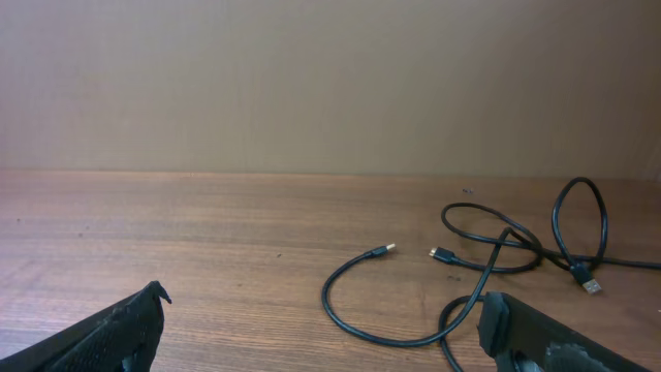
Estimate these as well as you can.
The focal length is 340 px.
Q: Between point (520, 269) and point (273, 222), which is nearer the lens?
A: Point (520, 269)
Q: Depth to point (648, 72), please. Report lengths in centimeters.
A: ~51.4 cm
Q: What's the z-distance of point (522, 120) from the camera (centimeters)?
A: ~56.6 cm
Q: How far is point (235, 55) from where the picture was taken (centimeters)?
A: ~56.9 cm
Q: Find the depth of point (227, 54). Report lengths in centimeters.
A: ~56.9 cm
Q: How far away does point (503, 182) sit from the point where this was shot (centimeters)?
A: ~58.7 cm
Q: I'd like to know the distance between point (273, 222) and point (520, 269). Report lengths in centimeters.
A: ~32.0 cm
